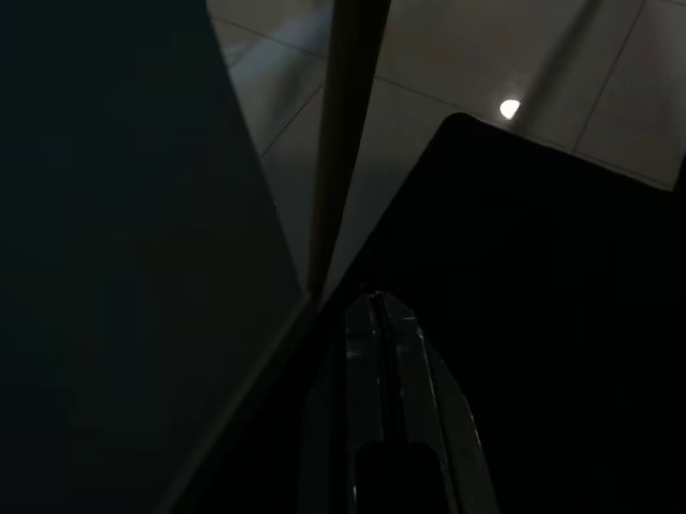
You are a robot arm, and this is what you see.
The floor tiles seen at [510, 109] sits 99.6 centimeters from the camera.
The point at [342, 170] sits 52.2 centimeters from the camera.
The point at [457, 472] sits 6.7 centimeters from the camera.
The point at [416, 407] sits 7.3 centimeters from the camera.
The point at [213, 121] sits 34.2 centimeters from the camera.
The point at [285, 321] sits 70.6 centimeters from the camera.
